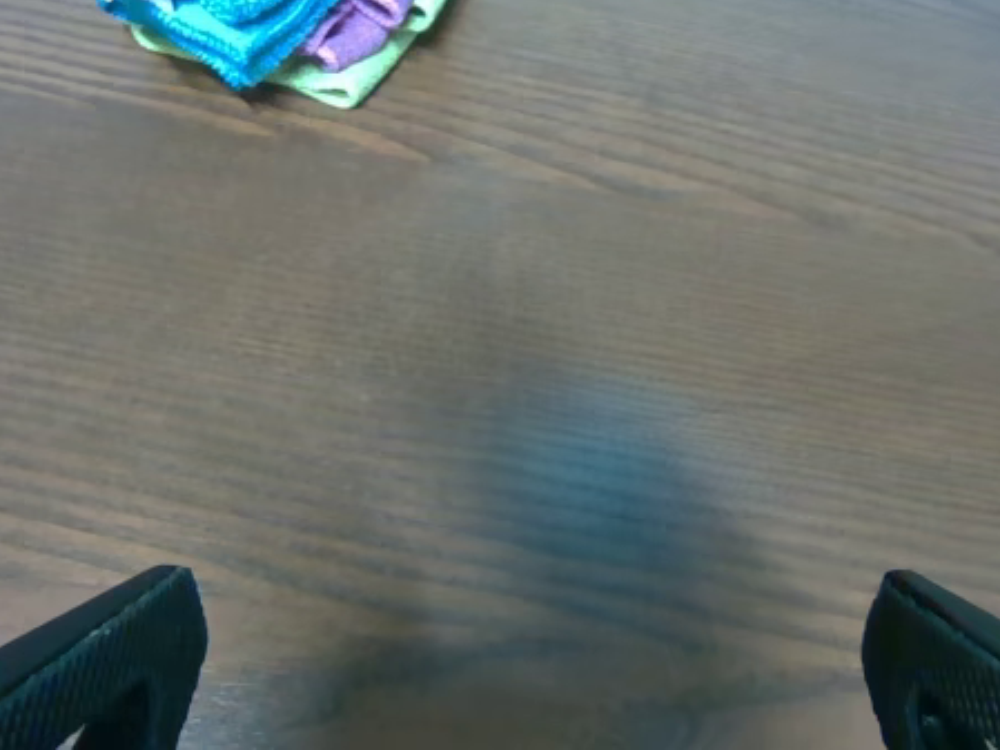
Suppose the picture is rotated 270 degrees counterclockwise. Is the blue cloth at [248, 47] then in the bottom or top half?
top
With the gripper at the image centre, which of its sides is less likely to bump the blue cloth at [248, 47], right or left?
right
